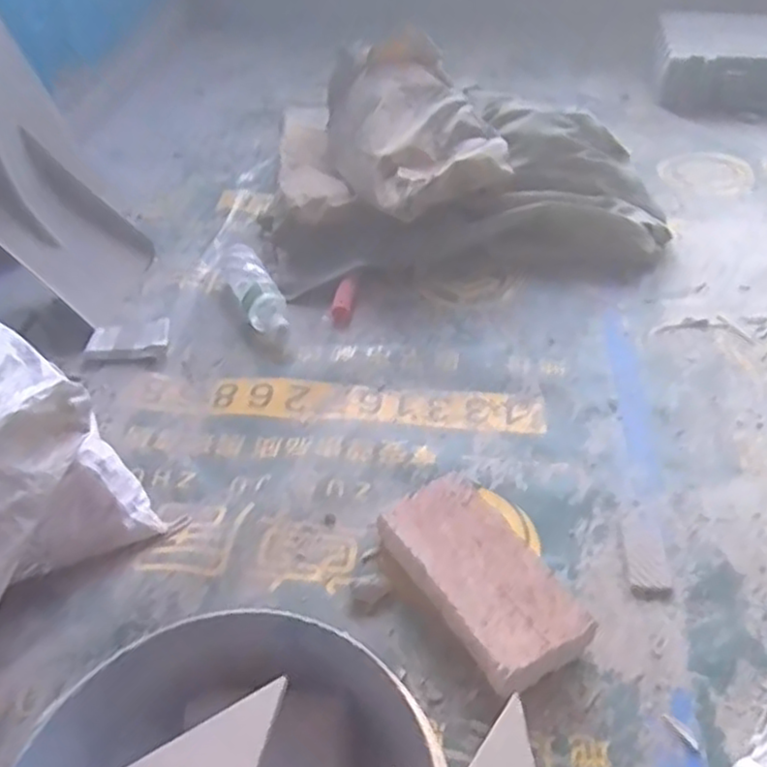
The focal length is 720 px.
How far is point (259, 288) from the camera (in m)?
1.05
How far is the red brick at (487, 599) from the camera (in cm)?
71.2
